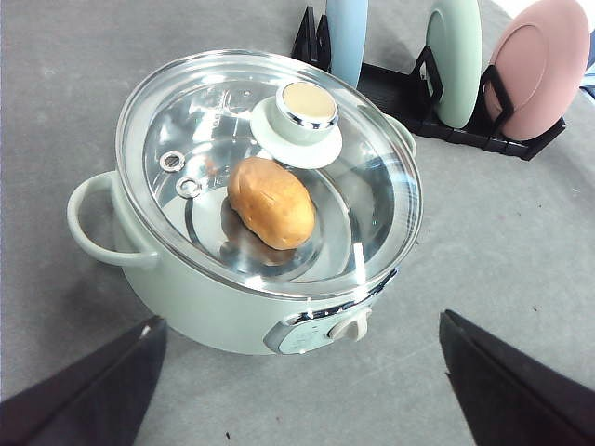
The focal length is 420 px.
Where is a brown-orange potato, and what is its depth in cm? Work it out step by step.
Location: (271, 201)
Endpoints: (235, 166), (307, 238)
Span in the image = sqrt((307 - 235)^2 + (238 - 166)^2) = 102 px
Real span: about 9.1 cm
Distance from the camera = focal length * real span / span in the image = 420 * 9.1 / 102 = 37.5 cm
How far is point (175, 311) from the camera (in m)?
0.32
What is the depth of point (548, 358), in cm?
49.1
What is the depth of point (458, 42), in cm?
50.2
